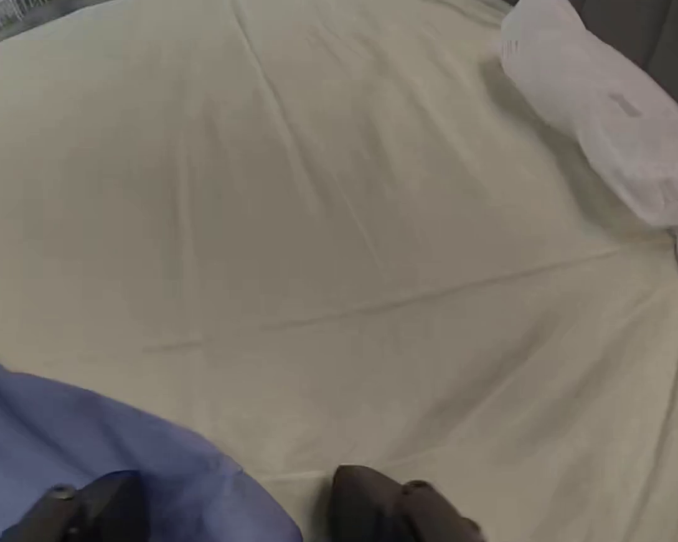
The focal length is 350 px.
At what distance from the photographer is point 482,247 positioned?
151 mm

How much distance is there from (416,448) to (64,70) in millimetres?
387

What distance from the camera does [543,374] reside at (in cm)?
12.2

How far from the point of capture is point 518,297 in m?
0.139

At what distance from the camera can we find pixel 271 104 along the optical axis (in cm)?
19.3

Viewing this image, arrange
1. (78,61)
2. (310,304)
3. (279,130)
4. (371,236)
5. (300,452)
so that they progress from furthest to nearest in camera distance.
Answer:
(78,61) → (279,130) → (371,236) → (310,304) → (300,452)

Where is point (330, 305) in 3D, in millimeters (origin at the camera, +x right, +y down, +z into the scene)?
(-3, 12, 122)

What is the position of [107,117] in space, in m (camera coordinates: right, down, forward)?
(-0.136, -0.103, 0.177)

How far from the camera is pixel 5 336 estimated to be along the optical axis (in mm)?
92

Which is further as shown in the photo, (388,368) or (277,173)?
(277,173)

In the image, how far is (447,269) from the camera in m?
0.140

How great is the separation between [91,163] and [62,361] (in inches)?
4.44

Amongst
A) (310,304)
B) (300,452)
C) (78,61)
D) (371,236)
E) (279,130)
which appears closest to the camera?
(300,452)

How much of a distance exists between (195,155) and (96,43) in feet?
0.926

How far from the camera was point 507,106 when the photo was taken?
0.798 feet

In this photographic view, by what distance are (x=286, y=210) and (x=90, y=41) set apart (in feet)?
1.182

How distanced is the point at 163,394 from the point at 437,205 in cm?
13.8

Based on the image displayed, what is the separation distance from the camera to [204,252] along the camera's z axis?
0.127 m

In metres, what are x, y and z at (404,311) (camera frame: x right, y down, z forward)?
(0.024, 0.014, 0.126)

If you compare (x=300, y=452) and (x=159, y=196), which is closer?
(x=300, y=452)

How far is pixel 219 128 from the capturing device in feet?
0.571

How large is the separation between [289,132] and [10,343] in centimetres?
16.4

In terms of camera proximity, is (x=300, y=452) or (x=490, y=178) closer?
(x=300, y=452)
